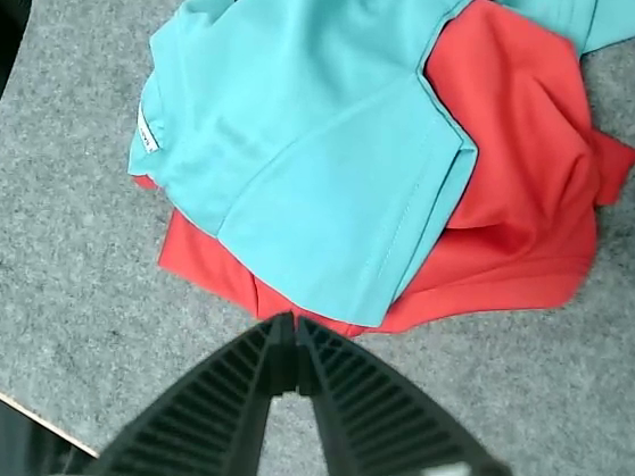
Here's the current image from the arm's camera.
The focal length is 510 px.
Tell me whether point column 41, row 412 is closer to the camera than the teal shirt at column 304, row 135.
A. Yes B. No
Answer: B
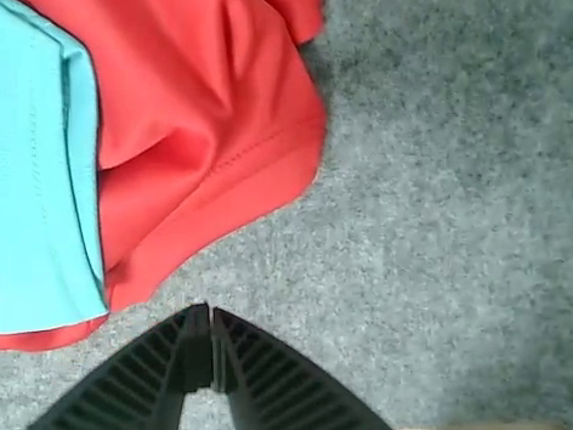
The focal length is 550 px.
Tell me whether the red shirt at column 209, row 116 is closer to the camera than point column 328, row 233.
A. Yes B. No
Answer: A
